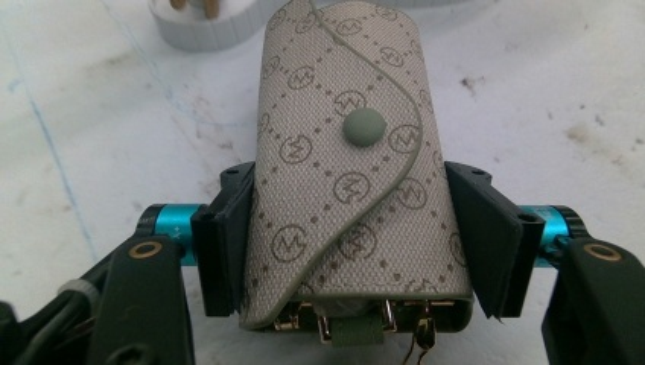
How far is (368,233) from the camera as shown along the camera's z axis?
7.3 centimetres

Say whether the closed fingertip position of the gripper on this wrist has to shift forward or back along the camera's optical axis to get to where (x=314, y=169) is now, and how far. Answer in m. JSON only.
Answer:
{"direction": "back", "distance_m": 0.035}

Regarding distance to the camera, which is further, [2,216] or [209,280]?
[2,216]

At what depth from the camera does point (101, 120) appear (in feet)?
0.49

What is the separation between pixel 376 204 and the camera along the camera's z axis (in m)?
0.07

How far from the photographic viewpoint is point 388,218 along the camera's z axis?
7.5 cm

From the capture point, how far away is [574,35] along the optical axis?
17.4 cm

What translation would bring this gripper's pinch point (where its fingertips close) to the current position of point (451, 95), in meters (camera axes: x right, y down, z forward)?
(0.050, -0.048, 0.040)

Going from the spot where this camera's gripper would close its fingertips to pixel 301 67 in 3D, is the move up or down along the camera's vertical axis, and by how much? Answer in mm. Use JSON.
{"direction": "up", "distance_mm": 40}

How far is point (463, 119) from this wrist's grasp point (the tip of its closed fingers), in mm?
71

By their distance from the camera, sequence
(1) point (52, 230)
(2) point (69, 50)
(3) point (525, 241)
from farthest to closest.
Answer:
(2) point (69, 50) > (1) point (52, 230) > (3) point (525, 241)

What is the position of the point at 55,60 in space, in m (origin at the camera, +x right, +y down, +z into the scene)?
(-0.138, -0.064, 0.170)

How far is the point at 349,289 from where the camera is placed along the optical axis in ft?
0.23

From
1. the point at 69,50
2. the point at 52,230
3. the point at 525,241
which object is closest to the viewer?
the point at 525,241

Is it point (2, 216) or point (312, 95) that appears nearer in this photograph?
point (312, 95)

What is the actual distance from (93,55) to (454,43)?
0.619 feet

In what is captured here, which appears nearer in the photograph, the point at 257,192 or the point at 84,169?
the point at 257,192

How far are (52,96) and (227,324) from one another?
0.14 meters

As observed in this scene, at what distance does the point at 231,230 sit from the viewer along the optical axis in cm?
7.2

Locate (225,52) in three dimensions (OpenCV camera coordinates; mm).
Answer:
(-50, -68, 171)

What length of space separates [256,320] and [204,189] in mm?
73

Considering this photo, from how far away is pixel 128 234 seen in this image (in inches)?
4.75

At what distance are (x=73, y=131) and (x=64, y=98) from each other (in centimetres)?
2.4

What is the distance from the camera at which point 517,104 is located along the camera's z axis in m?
0.15

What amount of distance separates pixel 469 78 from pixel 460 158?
0.161ft

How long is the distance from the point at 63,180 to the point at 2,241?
0.093 feet

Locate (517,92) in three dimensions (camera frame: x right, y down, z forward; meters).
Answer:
(0.091, -0.043, 0.154)
